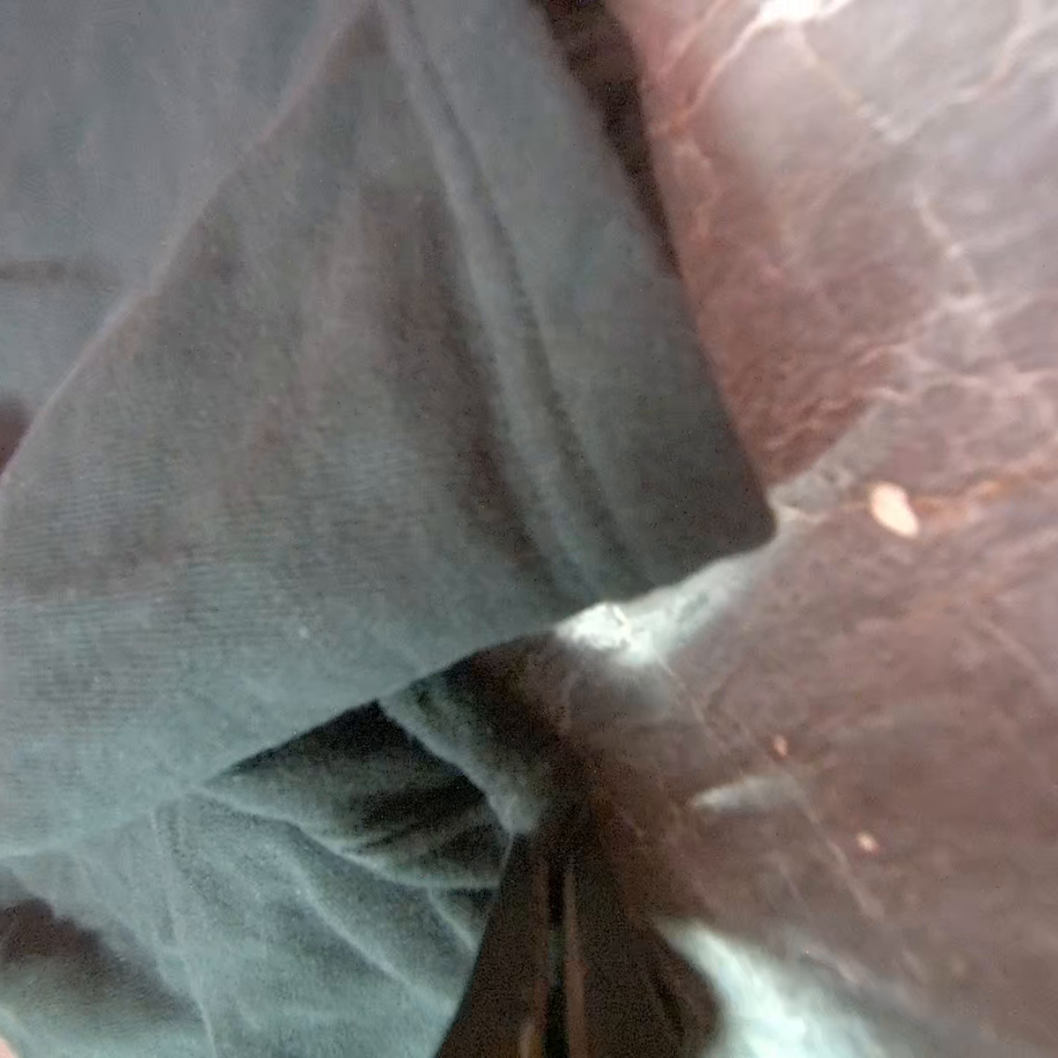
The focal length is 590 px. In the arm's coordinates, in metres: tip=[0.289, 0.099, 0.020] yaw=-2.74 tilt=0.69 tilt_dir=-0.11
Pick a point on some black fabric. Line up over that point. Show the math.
Black fabric: pixel (217, 292)
Going straight down, the gripper lands at: (567, 825)
Offset right in the picture ≈ -0.039 m
Offset up in the picture ≈ 0.080 m
Picture right, in the arm's axes = (cos(yaw), sin(yaw)) = (cos(-2.74), sin(-2.74)) = (-0.920, -0.391)
Picture up, in the arm's axes = (-sin(yaw), cos(yaw)) = (0.391, -0.920)
Move = offset right · picture right + offset up · picture up = -0.039 · (-0.920, -0.391) + 0.080 · (0.391, -0.920) = (0.067, -0.058) m
New position = tip + move = (0.289, 0.099) + (0.067, -0.058) = (0.356, 0.041) m
Length of the move = √(0.067² + (-0.058)²) = 0.089 m
Lined up before the move (within 0.02 m)? 0.089 ≥ 0.02, so no
